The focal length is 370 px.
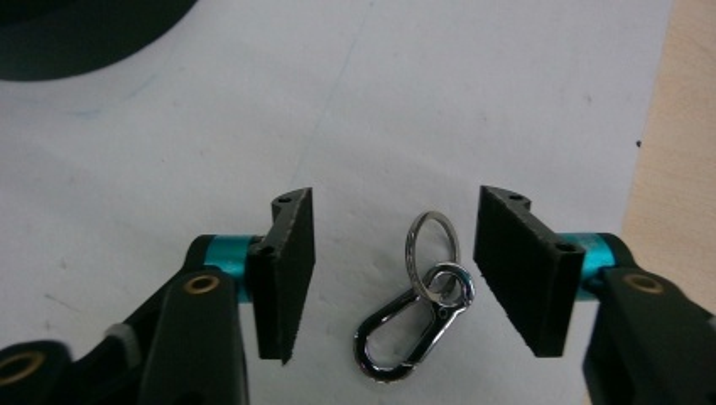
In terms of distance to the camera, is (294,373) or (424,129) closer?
(294,373)

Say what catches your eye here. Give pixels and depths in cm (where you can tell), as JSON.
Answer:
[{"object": "key ring", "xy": [412, 318]}, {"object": "white foam mat", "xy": [473, 93], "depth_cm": 15.4}]

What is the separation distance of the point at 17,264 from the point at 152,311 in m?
0.111

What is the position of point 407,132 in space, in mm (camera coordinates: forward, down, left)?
(150, -28, -20)

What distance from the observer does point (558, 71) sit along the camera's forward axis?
158 millimetres

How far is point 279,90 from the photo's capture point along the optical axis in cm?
15.4

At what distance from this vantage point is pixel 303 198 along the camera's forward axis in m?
0.095

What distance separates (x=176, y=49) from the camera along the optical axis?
158mm

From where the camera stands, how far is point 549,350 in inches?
3.01

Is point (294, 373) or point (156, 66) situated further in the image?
point (156, 66)

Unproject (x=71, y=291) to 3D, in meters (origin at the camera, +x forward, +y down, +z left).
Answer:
(0.131, 0.032, 0.103)

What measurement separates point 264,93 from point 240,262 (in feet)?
0.322

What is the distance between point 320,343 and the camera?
0.420 feet

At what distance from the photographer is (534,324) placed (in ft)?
0.254

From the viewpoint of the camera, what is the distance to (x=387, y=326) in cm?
13.0

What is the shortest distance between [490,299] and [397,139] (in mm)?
70

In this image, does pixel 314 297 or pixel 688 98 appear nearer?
pixel 314 297

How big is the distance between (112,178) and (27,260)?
1.61 inches
